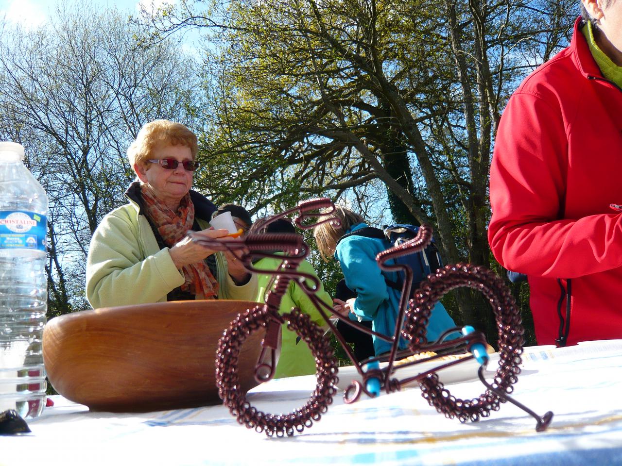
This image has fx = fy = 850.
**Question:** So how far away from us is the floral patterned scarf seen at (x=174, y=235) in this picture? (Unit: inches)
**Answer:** 89.8

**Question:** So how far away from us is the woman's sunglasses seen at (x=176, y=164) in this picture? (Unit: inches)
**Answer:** 91.9

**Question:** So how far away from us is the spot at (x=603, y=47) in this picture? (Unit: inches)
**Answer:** 71.7

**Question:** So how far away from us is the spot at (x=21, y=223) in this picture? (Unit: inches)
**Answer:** 64.0

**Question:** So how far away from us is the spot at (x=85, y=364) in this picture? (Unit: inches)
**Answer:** 58.0

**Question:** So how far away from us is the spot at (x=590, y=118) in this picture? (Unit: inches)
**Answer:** 69.8

